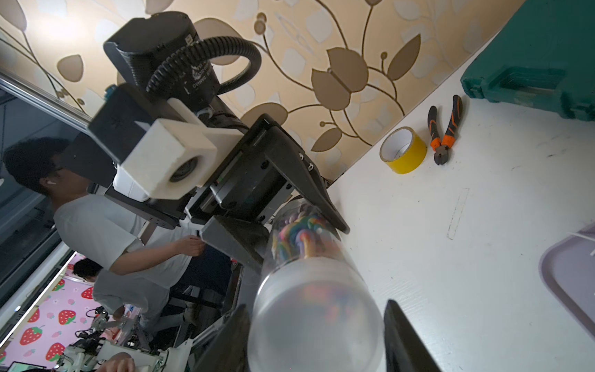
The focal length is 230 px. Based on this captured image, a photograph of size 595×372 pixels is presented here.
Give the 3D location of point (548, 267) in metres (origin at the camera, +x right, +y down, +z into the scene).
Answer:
(0.295, 0.089, 0.257)

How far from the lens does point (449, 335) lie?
308mm

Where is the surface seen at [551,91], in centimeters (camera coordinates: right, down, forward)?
(35.0, -12.1, 30.2)

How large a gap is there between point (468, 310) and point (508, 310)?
45 millimetres

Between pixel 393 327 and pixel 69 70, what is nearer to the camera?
pixel 393 327

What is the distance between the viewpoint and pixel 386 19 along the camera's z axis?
53.8 centimetres

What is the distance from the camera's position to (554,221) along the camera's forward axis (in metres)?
0.272

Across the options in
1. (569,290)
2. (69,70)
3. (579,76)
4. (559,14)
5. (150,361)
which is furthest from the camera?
(150,361)

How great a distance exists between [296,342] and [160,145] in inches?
3.60

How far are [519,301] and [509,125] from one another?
263 mm

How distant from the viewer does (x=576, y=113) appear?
0.938ft

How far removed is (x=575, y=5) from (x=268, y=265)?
54.3 centimetres

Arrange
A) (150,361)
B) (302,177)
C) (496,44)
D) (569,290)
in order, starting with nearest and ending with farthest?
1. (302,177)
2. (569,290)
3. (496,44)
4. (150,361)

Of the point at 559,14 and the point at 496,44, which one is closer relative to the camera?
the point at 559,14

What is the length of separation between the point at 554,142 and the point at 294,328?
439 millimetres

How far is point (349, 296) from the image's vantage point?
83 millimetres

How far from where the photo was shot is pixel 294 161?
0.557 ft

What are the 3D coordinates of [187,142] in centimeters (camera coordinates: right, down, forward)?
(-4.8, -1.8, 10.4)

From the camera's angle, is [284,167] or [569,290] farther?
[569,290]

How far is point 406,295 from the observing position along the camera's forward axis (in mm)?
381

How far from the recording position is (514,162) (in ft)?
1.109

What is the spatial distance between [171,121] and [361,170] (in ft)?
1.914

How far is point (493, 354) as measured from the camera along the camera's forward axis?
0.869 feet
